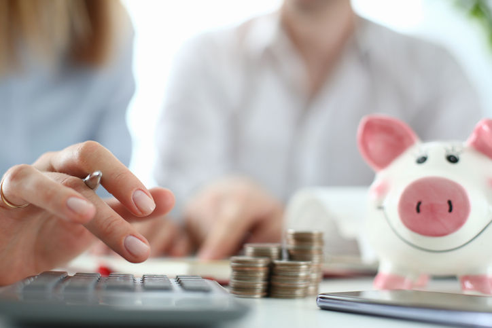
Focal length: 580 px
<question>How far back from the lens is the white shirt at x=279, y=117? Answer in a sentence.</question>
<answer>The distance between the lens and the white shirt at x=279, y=117 is 0.920 metres.</answer>
